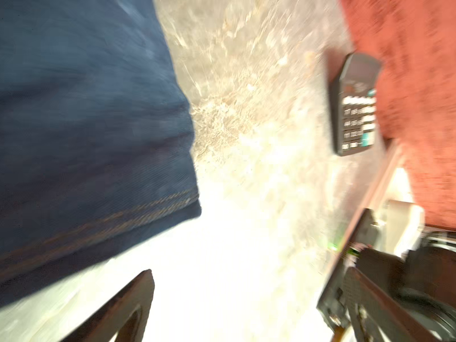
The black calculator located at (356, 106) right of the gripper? yep
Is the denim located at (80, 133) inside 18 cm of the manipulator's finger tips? yep
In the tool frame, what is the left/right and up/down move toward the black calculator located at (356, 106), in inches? The gripper should go 7.2 in right and 1.3 in up.
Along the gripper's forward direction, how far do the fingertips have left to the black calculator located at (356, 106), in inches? Something like 10.4 in.
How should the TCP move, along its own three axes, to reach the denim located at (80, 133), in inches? Using the gripper's own axes, the move from the fingertips to the denim located at (80, 133) is 4.5 in left, 1.9 in up and 2.7 in forward.
